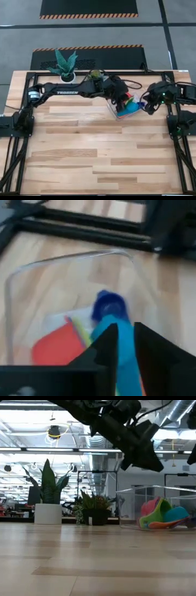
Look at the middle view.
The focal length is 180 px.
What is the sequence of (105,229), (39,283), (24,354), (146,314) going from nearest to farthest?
(24,354) → (146,314) → (39,283) → (105,229)

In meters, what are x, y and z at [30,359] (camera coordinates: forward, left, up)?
(0.252, 0.095, -0.086)

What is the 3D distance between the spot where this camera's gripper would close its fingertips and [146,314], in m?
0.199

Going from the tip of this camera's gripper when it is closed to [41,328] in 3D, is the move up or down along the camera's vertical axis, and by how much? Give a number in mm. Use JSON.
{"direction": "down", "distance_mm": 27}

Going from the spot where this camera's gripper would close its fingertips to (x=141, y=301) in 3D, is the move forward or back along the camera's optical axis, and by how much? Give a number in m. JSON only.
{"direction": "forward", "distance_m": 0.202}

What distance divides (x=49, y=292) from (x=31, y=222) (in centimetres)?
18.9

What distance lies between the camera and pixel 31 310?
0.966 feet

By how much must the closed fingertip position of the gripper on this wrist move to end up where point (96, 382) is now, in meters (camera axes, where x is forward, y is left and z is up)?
(-0.073, 0.017, 0.003)

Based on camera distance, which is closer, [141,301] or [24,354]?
[24,354]

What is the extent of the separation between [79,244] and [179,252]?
0.210 metres

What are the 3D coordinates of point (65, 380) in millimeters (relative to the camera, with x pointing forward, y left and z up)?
(36, 7, -17)

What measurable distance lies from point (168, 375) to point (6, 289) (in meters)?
0.320

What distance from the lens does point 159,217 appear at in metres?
0.122

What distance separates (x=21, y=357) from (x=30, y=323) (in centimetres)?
5.2

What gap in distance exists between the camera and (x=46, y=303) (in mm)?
303

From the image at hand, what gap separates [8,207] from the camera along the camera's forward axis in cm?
42.4

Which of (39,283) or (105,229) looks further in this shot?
(105,229)

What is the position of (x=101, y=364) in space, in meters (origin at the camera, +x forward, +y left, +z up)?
(0.058, -0.001, -0.022)

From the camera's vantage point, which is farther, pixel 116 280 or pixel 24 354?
pixel 116 280

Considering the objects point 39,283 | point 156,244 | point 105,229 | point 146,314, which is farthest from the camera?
point 105,229

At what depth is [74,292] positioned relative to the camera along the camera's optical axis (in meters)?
0.317

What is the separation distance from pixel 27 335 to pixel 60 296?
8.3 cm

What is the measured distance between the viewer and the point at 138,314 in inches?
11.65

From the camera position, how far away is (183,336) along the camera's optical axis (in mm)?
275

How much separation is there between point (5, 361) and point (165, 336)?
0.238 m

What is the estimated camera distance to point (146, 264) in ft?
1.182

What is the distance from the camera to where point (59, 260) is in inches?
14.13
